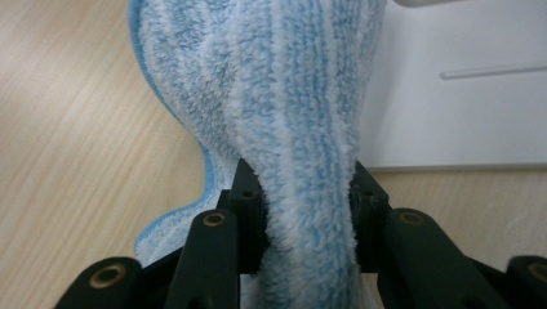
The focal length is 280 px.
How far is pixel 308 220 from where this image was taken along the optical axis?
0.075 metres

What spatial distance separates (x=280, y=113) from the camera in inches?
3.25

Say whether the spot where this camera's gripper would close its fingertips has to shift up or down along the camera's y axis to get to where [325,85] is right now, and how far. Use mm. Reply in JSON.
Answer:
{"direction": "up", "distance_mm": 28}

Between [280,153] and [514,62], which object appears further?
[514,62]

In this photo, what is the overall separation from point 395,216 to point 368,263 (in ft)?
0.056

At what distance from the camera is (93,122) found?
0.182 meters

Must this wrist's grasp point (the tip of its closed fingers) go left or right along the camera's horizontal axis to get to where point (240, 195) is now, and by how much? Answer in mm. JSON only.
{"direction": "left", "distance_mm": 19}

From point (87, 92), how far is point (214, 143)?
136mm

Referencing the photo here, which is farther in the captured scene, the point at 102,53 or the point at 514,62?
the point at 102,53

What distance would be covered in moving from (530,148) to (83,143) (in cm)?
23.6

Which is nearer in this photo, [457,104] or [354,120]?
[354,120]

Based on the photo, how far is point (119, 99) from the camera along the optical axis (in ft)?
0.598

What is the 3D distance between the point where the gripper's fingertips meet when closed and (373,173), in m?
0.039

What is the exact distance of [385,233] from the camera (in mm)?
67

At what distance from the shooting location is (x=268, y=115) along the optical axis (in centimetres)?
8.3

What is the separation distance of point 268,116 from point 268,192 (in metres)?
0.022

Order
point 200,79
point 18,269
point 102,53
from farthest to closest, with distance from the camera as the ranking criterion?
point 102,53, point 18,269, point 200,79

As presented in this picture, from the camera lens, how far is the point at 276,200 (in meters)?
0.078

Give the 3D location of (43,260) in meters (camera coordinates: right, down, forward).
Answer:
(-0.133, 0.061, 0.160)

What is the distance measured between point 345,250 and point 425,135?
7.6cm

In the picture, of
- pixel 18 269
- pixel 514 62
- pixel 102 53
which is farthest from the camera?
pixel 102 53

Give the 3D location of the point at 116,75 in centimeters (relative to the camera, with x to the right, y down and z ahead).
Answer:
(-10.7, -5.4, 18.9)

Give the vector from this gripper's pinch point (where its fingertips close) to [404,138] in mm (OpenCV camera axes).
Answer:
(49, -15, 12)

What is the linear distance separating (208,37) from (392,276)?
8.9cm

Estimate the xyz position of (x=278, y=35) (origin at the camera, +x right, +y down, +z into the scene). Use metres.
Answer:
(0.001, -0.036, 0.083)

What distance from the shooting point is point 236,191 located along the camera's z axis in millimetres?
79

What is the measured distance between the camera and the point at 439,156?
0.395 ft
